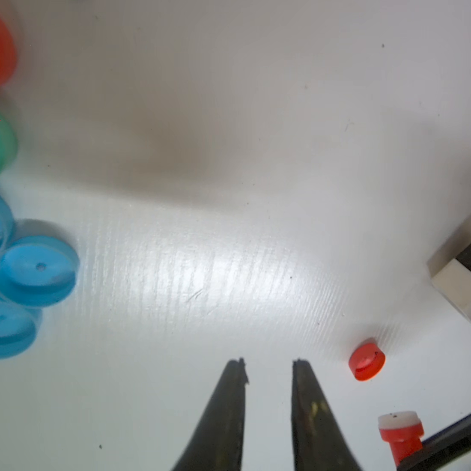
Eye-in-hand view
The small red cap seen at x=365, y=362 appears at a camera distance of 0.20 m.
